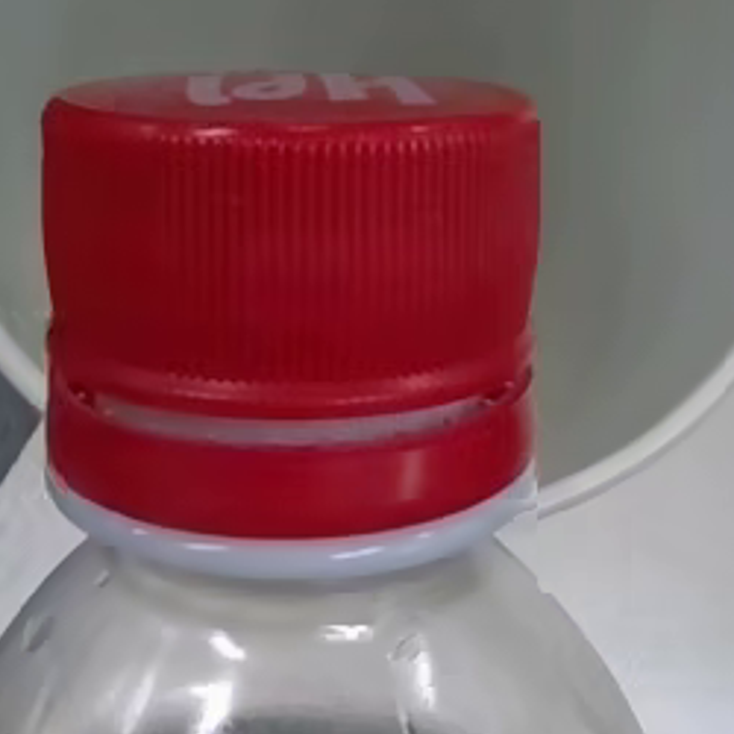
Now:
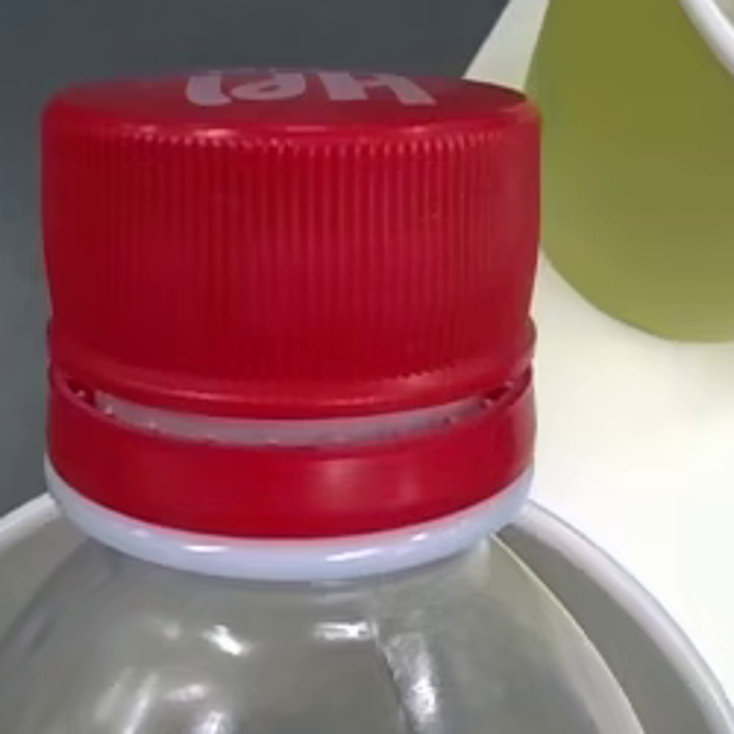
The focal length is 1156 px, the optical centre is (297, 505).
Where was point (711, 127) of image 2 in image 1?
out of view
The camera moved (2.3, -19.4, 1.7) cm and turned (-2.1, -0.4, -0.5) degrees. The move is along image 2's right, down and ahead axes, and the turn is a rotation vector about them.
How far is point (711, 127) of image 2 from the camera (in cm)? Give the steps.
Match in image 1: out of view, so can't triangulate
Depth by eye ≈ 27.6 cm
